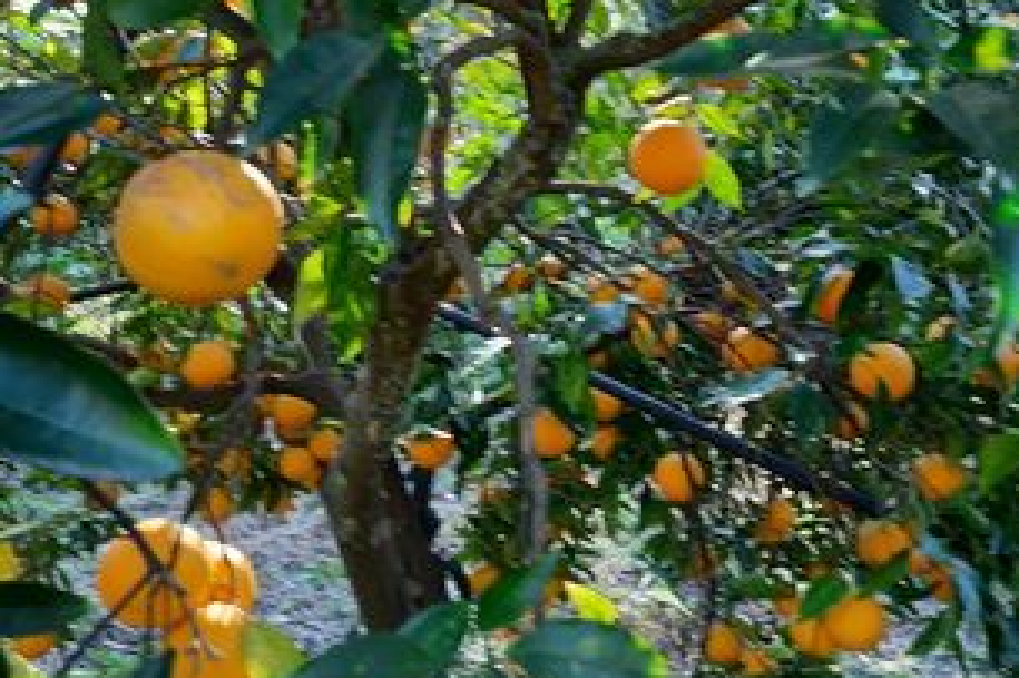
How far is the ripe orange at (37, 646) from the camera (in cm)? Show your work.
Edge pixels: (11, 647), (58, 640)
Actual size ≈ 5.6 cm
Apparent size = √((58 - 11)² + (647 - 640)²) = 48 px
Focal length ≈ 1120 px
Distance = focal length × actual size / apparent size = 1120 × 5.6 / 48 = 130.7 cm
